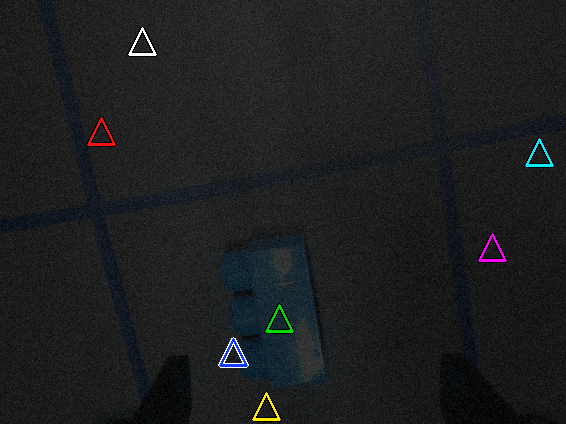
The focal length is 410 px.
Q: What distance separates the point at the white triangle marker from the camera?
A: The photo places the point at the white triangle marker at a depth of 26.4 centimetres.
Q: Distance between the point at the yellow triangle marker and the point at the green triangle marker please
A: Between the point at the yellow triangle marker and the point at the green triangle marker, the distance is 9.2 centimetres.
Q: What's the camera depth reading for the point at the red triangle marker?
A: The point at the red triangle marker sits 27.4 centimetres from the camera.
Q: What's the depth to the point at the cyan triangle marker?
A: Along the camera's viewing axis, the point at the cyan triangle marker is 27.1 centimetres out.
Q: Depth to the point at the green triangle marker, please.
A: From the viewpoint of this photo, the point at the green triangle marker is 25.9 centimetres away.
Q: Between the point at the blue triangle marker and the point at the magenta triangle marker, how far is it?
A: The estimated distance from the point at the blue triangle marker to the point at the magenta triangle marker is 19.7 centimetres.
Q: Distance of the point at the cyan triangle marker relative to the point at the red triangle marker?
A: A straight line from the point at the red triangle marker to the point at the cyan triangle marker would be 29.2 centimetres long.
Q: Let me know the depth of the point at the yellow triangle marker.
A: From the look of it, the point at the yellow triangle marker is 30.6 centimetres from the camera.
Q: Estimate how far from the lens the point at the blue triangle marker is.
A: Measured from the camera, the point at the blue triangle marker is 29.9 centimetres away.
